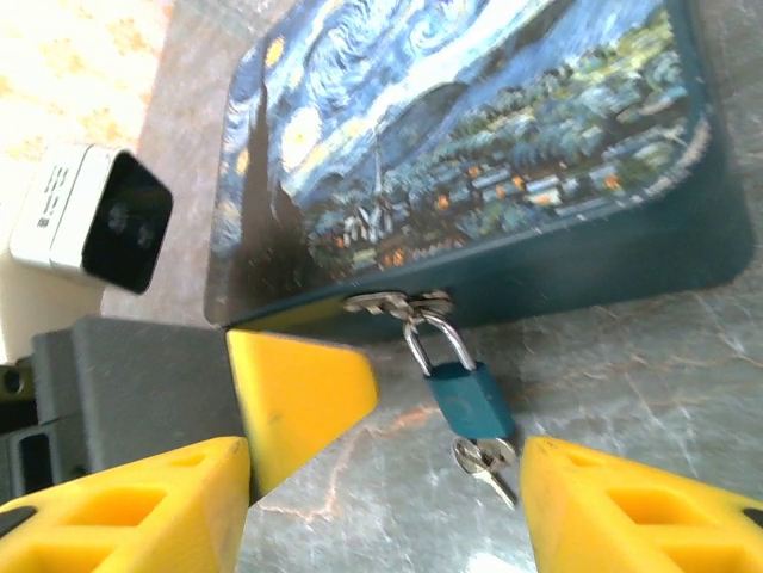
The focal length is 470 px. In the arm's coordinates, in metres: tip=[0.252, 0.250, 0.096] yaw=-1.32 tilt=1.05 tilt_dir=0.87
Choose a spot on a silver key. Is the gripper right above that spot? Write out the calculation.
Silver key: at (483, 460)
Going straight down, the gripper lands at: (417, 457)
Error right in the picture ≈ -0.033 m, after correcting for the viewing angle (in raw pixels, the point is right of the landing spot)
Error up in the picture ≈ -0.003 m
Picture right, in the arm's axes = (cos(yaw), sin(yaw)) = (cos(-1.32), sin(-1.32)) = (0.248, -0.969)
Picture up, in the arm's axes = (-sin(yaw), cos(yaw)) = (0.969, 0.248)
Move = error right × picture right + error up × picture up = -0.033 × (0.248, -0.969) + (-0.003) × (0.969, 0.248) = (-0.011, 0.031) m
Goal = tip + move = (0.252, 0.250) + (-0.011, 0.031) = (0.241, 0.281) m
Distance to move = √((-0.011)² + 0.031²) = 0.033 m
Lined up (within 0.02 m)? 0.033 ≥ 0.02, so no
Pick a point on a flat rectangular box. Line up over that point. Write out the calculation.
Flat rectangular box: at (477, 155)
Going straight down, the gripper lands at: (417, 457)
Error right in the picture ≈ 0.021 m
Error up in the picture ≈ 0.064 m
Picture right, in the arm's axes = (cos(yaw), sin(yaw)) = (cos(-1.32), sin(-1.32)) = (0.248, -0.969)
Picture up, in the arm's axes = (-sin(yaw), cos(yaw)) = (0.969, 0.248)
Move = error right × picture right + error up × picture up = 0.021 × (0.248, -0.969) + 0.064 × (0.969, 0.248) = (0.067, -0.004) m
Goal = tip + move = (0.252, 0.250) + (0.067, -0.004) = (0.319, 0.246) m
Distance to move = √(0.067² + (-0.004)²) = 0.067 m
Lined up before the move (within 0.02 m)? 0.067 ≥ 0.02, so no
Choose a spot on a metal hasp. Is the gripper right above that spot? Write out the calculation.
Metal hasp: at (399, 301)
Going straight down, the gripper lands at: (417, 457)
Error right in the picture ≈ -0.015 m
Error up in the picture ≈ 0.040 m
Picture right, in the arm's axes = (cos(yaw), sin(yaw)) = (cos(-1.32), sin(-1.32)) = (0.248, -0.969)
Picture up, in the arm's axes = (-sin(yaw), cos(yaw)) = (0.969, 0.248)
Move = error right × picture right + error up × picture up = -0.015 × (0.248, -0.969) + 0.040 × (0.969, 0.248) = (0.035, 0.024) m
Goal = tip + move = (0.252, 0.250) + (0.035, 0.024) = (0.287, 0.274) m
Distance to move = √(0.035² + 0.024²) = 0.042 m
Lined up (within 0.02 m)? 0.042 ≥ 0.02, so no
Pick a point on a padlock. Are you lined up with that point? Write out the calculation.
Padlock: at (470, 400)
Going straight down, the gripper lands at: (417, 457)
Error right in the picture ≈ -0.020 m, after correcting for the viewing angle (in raw pixels, the point is right of the landing spot)
Error up in the picture ≈ 0.015 m
Picture right, in the arm's axes = (cos(yaw), sin(yaw)) = (cos(-1.32), sin(-1.32)) = (0.248, -0.969)
Picture up, in the arm's axes = (-sin(yaw), cos(yaw)) = (0.969, 0.248)
Move = error right × picture right + error up × picture up = -0.020 × (0.248, -0.969) + 0.015 × (0.969, 0.248) = (0.010, 0.023) m
Goal = tip + move = (0.252, 0.250) + (0.010, 0.023) = (0.262, 0.273) m
Distance to move = √(0.010² + 0.023²) = 0.025 m
Lined up (within 0.02 m)? 0.025 ≥ 0.02, so no
